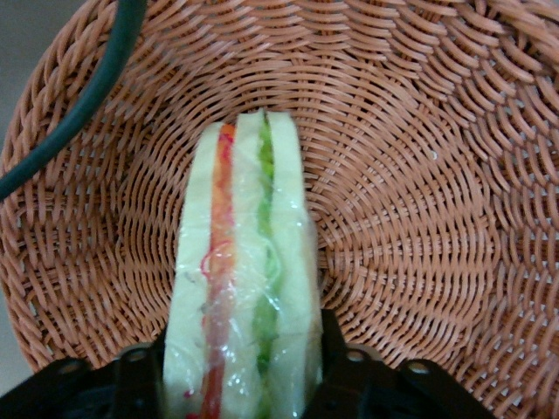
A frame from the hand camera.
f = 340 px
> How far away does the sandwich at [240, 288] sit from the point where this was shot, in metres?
Approximately 0.119 metres.
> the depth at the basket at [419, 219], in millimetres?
177 millimetres.
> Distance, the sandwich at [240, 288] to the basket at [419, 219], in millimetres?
Close to 107 millimetres.
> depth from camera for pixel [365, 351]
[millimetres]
About 118 millimetres from the camera.
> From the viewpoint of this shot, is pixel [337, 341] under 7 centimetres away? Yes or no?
no
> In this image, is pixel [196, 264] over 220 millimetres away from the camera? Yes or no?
no
